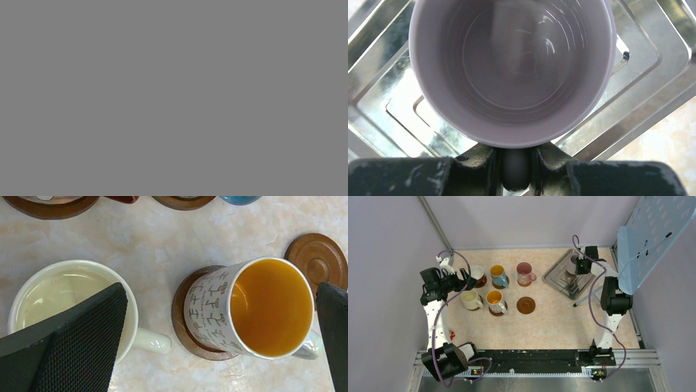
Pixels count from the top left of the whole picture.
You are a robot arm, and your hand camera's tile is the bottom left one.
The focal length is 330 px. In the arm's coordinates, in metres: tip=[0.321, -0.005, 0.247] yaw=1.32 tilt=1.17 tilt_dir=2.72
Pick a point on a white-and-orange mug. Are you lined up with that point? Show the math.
White-and-orange mug: pixel (258, 306)
Going straight down, the gripper lands at: (138, 318)
Offset right in the image ≈ 0.124 m
Offset up in the image ≈ 0.014 m
Image right, in the arm's axes = (cos(yaw), sin(yaw)) = (cos(1.32), sin(1.32)) = (0.248, 0.969)
Image up, in the arm's axes = (-sin(yaw), cos(yaw)) = (-0.969, 0.248)
Move = offset right · image right + offset up · image up = 0.124 · (0.248, 0.969) + 0.014 · (-0.969, 0.248) = (0.017, 0.124) m
Target = tip + move = (0.321, -0.005) + (0.017, 0.124) = (0.338, 0.119) m
Length of the move = √(0.017² + 0.124²) = 0.125 m
Lined up (within 0.02 m)? 0.125 ≥ 0.02, so no
